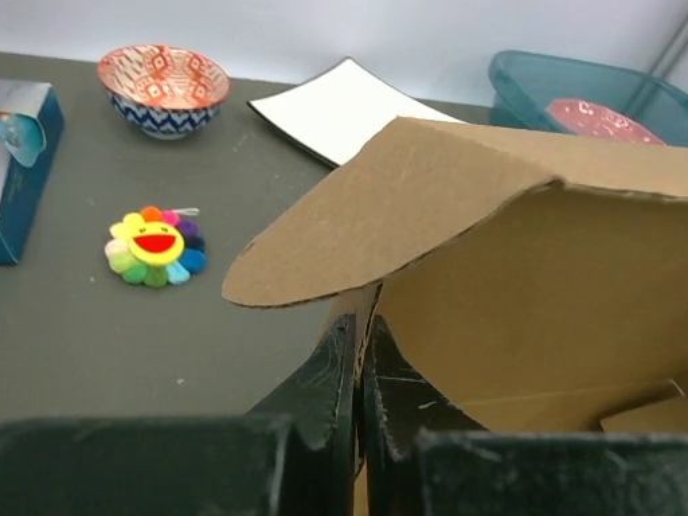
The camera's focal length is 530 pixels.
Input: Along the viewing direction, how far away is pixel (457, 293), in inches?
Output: 7.7 inches
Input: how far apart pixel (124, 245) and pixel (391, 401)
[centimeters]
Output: 34.9 centimeters
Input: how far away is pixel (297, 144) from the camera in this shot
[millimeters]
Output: 551 millimeters
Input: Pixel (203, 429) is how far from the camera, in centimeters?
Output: 3.4 centimeters
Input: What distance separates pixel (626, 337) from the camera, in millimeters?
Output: 266 millimeters
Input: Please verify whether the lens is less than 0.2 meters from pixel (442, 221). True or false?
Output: true
